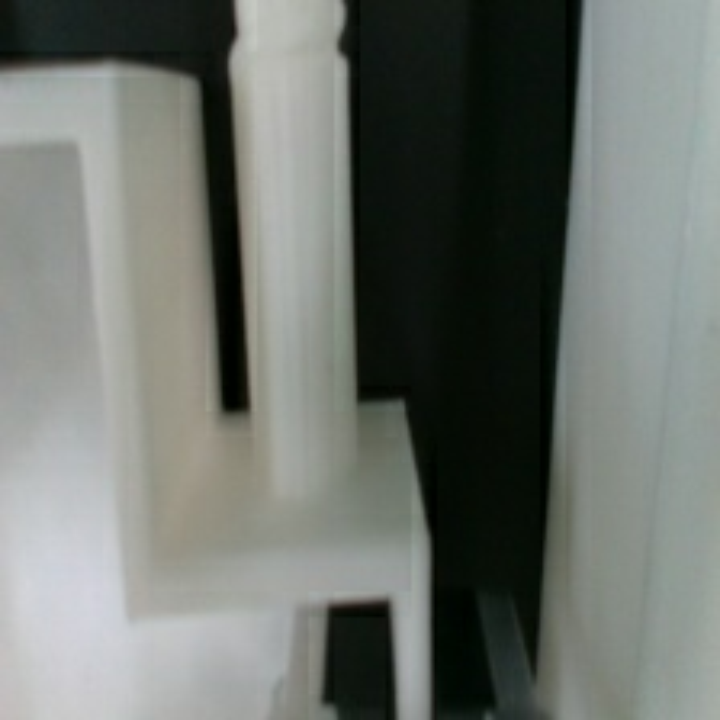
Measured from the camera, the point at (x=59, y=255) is 7.8 cm away.
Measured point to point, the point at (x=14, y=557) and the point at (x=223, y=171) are 5.1 cm apart.
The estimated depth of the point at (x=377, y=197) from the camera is 7.9 cm.
